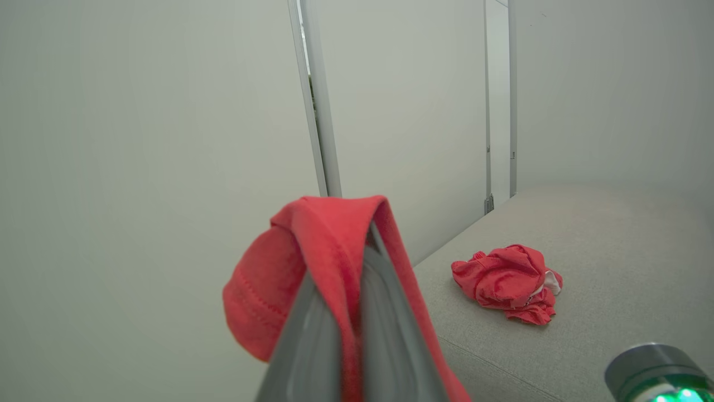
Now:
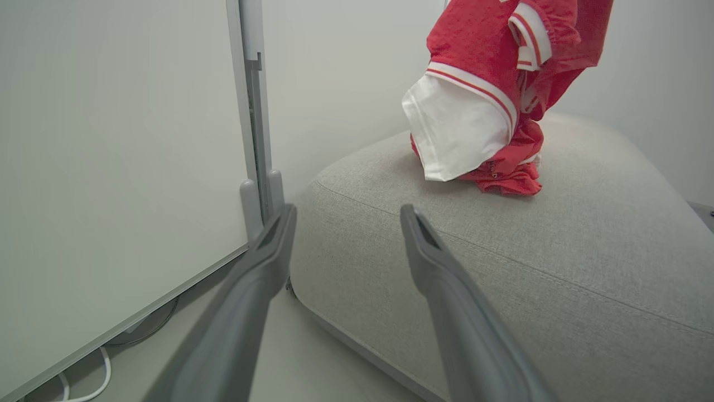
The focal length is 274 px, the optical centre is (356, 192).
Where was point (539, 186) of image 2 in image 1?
[550, 316]
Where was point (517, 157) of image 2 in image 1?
[525, 293]
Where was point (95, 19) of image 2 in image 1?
[253, 215]
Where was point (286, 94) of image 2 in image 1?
hidden
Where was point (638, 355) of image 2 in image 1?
out of view
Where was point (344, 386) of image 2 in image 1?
out of view
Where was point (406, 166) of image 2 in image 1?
[451, 291]
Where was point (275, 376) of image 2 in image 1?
out of view
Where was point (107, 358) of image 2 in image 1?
out of view
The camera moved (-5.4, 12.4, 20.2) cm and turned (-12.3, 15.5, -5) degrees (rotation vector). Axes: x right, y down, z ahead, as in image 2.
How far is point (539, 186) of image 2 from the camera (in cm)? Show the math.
Same point in image 1: (550, 316)
Lens distortion: small
Corrected for the turn = (550, 316) rotated by (12.3, -15.5, 5) degrees = (439, 250)
Shift in x = 439 - 539 = -100 px
Pixels from centre = 439 - 356 = 83 px
Depth = (focal length * move right - pixels from centre * move ahead) / shift = (274 * (-5.4) - 83 * 20.2) / (-100) = (-1479.6 - 1676.6) / (-100) = -3156.2 / (-100) = 31.6 cm
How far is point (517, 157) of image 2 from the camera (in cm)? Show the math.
Same point in image 1: (525, 293)
Lens distortion: small
Corrected for the turn = (525, 293) rotated by (12.3, -15.5, 5) degrees = (424, 232)
Shift in x = 424 - 517 = -93 px
Pixels from centre = 424 - 356 = 68 px
Depth = (focal length * move right - pixels from centre * move ahead) / shift = (274 * (-5.4) - 68 * 20.2) / (-93) = (-1479.6 - 1373.6) / (-93) = -2853.2 / (-93) = 30.7 cm
